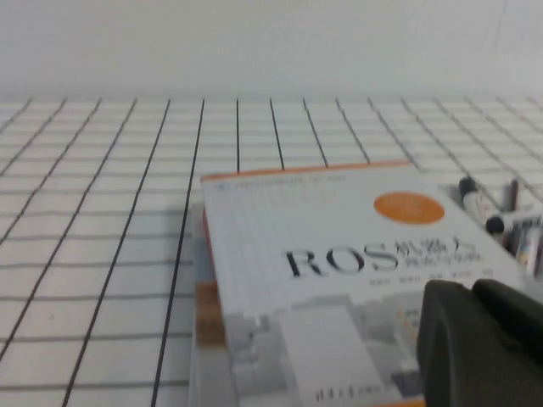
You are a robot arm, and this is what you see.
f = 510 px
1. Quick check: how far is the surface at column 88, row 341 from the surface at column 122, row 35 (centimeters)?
48.5 cm.
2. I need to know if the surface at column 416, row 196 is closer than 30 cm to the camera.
No.
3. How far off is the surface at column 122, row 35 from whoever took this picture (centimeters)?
68.9 cm.
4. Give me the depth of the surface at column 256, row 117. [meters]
0.686 m.
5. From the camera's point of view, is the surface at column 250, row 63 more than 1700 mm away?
No.
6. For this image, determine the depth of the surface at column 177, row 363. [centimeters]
31.3 cm.
